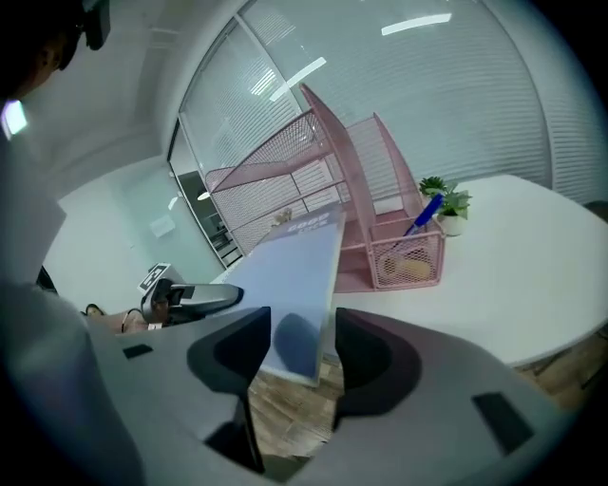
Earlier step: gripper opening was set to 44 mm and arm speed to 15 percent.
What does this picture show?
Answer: A gripper is at a pale-blue book or folder beside a pink mesh desk organizer on a white table, with a blue pen and a small green plant nearby.
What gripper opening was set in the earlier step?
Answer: The gripper opening was set to 44 mm.
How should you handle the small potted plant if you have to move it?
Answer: Grip the pot, not the leaves.
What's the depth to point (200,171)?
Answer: 1.121 meters
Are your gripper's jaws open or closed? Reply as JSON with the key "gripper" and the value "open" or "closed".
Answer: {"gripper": "open"}
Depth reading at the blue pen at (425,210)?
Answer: 0.152 meters
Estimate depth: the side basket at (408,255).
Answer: 0.159 meters
